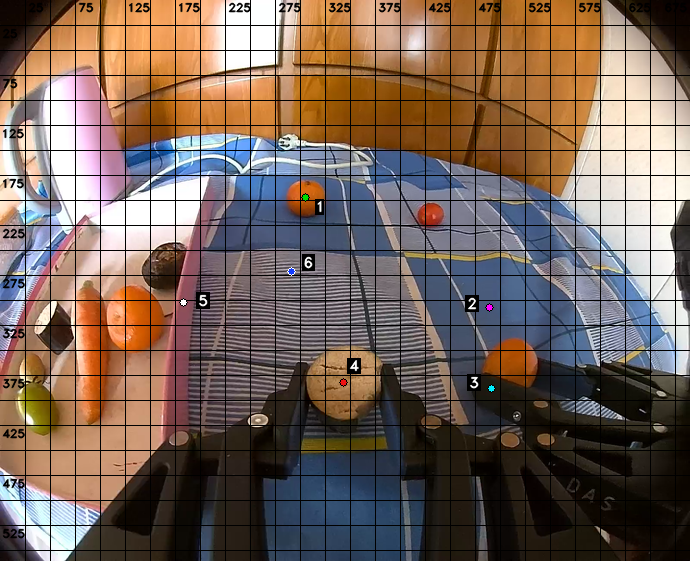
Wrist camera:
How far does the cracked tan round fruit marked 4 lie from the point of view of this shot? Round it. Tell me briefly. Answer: It's roughly 10 cm from the lens.
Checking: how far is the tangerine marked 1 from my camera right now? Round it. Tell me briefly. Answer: Looks like 24 cm.
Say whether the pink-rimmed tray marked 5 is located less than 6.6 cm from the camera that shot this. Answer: No
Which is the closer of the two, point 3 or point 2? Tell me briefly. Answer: Point 3 is nearer the lens.
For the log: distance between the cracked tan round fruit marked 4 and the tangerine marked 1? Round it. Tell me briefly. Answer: They're about 19 cm apart.
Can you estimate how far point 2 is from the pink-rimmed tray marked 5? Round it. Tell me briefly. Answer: Roughly 22 cm.
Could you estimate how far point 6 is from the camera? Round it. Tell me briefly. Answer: The camera is 20 cm from point 6.
